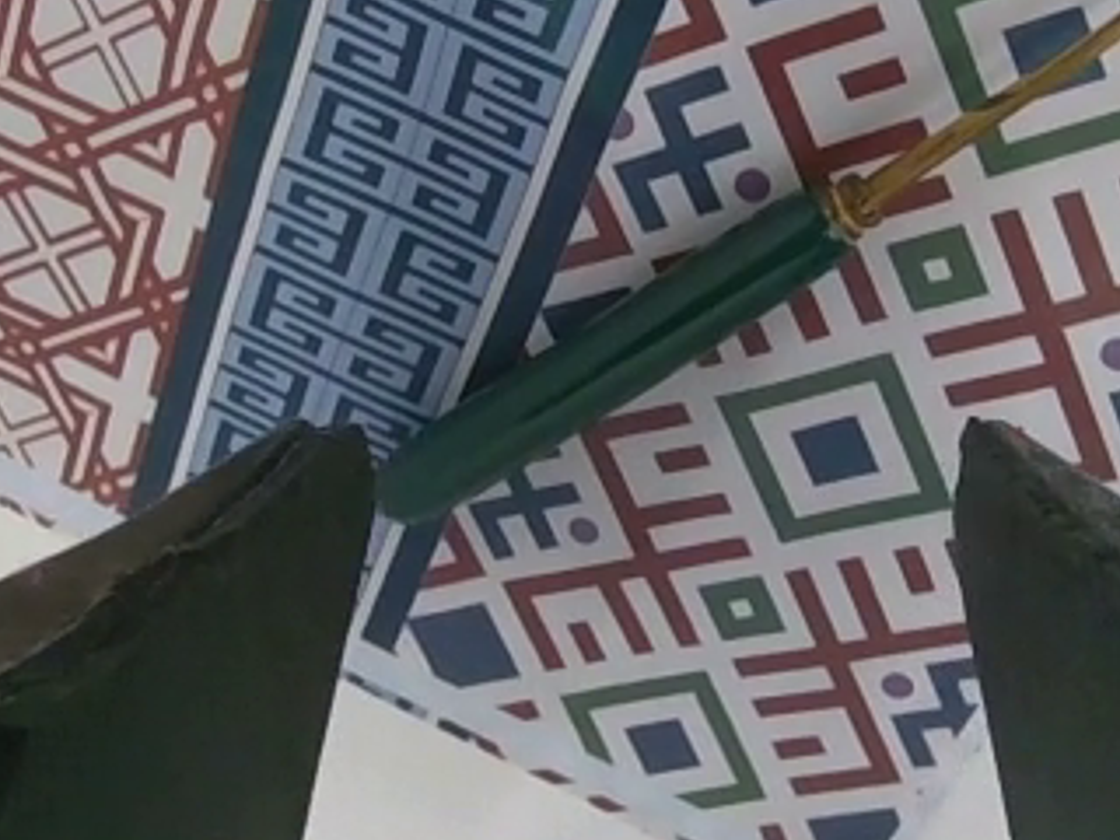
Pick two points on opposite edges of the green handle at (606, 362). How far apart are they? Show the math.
True span ≈ 1.2 cm
Edges: (584, 327), (631, 401)
Span in pixels = sqrt((631 - 584)^2 + (401 - 327)^2) = 88 px
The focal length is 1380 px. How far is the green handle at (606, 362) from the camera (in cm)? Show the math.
Depth = focal length * true span / span in pixels = 1380 * 1.2 / 88 = 18.8 cm
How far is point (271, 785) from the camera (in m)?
0.119
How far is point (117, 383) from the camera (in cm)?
21.8
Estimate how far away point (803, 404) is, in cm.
18.9
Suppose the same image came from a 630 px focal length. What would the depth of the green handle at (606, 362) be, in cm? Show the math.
Depth = focal length * true span / span in pixels = 630 * 1.2 / 88 = 8.6 cm
